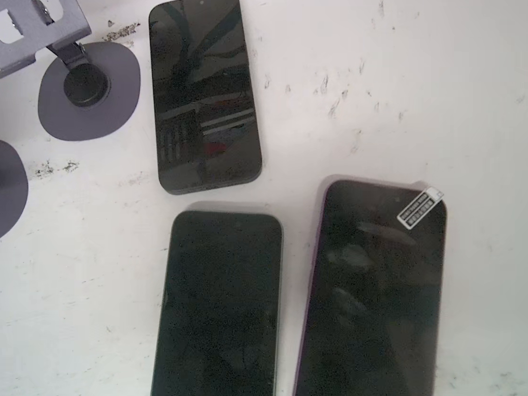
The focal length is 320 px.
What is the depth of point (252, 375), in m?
0.181
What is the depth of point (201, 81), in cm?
23.2
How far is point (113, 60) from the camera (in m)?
0.253
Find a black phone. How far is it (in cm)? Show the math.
Pixel: (379, 260)
Edge pixels: (306, 315), (436, 335)
Apparent size = √((436 − 306)² + (335 − 315)²) = 132 px
Actual size ≈ 7.1 cm
Distance from the camera = focal length × actual size ÷ apparent size = 320 × 7.1 ÷ 132 = 17.2 cm
